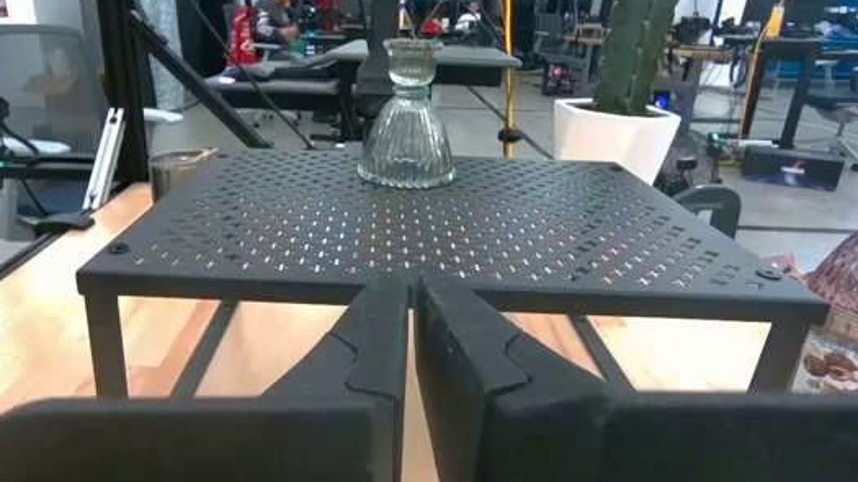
| axial distance tip to the wide silvery holder near (407,159) | 23.8 centimetres |
